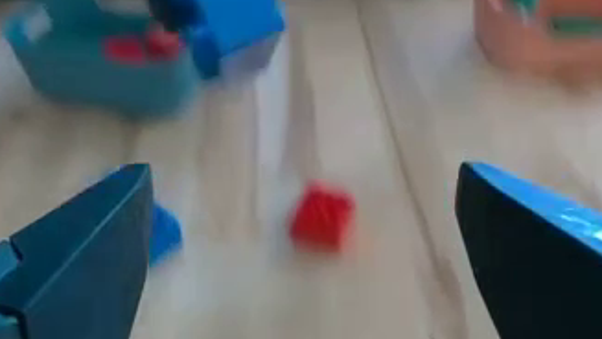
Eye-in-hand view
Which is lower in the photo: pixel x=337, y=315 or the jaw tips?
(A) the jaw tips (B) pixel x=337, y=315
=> (B) pixel x=337, y=315
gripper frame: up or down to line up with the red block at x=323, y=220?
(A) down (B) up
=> (A) down
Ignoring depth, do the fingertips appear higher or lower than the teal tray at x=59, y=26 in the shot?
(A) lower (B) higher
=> (A) lower
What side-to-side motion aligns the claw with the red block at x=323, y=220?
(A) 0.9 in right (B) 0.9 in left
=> (A) 0.9 in right
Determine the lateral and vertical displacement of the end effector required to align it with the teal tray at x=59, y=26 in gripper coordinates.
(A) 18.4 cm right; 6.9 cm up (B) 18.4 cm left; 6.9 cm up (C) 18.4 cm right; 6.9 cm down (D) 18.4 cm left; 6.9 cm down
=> (D) 18.4 cm left; 6.9 cm down
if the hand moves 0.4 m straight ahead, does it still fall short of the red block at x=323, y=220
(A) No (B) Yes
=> (A) No
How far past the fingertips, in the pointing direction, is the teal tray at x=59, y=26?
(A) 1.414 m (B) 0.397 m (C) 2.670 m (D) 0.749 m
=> (B) 0.397 m
